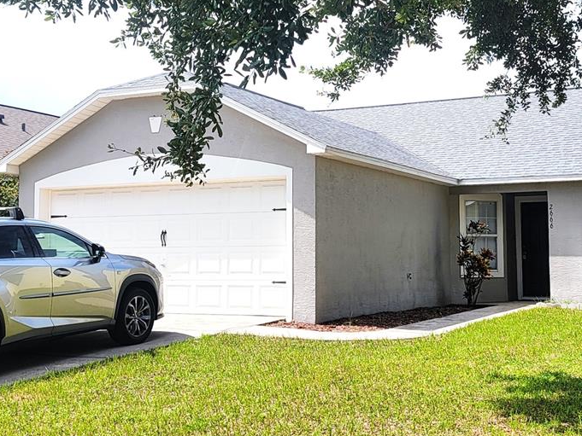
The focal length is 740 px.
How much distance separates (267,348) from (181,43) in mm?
5259

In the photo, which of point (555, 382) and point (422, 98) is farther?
point (422, 98)

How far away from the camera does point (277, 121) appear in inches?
481

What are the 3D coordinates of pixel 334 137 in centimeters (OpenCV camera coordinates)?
(81, -148, 1355)

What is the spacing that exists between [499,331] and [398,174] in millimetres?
4584

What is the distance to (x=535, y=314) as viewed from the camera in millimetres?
13251

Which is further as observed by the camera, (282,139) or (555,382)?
(282,139)

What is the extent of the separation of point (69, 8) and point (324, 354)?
5.09 m

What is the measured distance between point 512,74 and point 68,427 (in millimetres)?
7621

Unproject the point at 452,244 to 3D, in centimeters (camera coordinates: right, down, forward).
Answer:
(376, 62, 1708)

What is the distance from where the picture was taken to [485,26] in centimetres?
923

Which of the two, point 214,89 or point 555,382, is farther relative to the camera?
point 555,382

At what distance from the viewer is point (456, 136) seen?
61.3ft

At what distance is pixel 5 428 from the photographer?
6.28 m

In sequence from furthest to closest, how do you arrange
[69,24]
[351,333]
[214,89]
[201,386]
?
[351,333], [201,386], [69,24], [214,89]

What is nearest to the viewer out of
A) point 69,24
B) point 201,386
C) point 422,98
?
point 69,24

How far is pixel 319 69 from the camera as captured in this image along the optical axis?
11853 mm

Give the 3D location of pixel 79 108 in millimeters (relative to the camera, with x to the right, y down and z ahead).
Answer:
(-3881, -2022, 13783)

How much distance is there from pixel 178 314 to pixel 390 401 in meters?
7.41

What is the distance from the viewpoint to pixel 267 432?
5.94 metres

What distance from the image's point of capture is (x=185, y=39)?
518cm

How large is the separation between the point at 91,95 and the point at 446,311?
812 centimetres

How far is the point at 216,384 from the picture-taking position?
7639 mm
